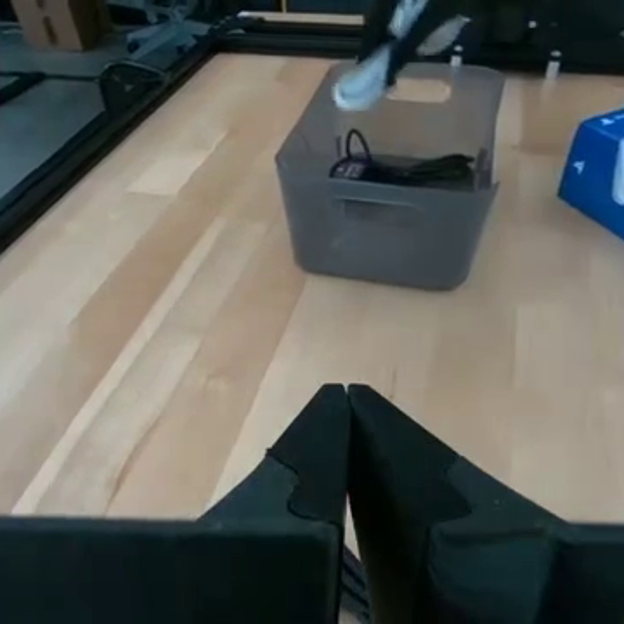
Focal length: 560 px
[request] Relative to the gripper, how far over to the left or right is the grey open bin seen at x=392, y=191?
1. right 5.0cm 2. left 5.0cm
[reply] 1. right 5.0cm
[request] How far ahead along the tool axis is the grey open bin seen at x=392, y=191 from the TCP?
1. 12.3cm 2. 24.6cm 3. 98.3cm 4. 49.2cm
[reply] 2. 24.6cm
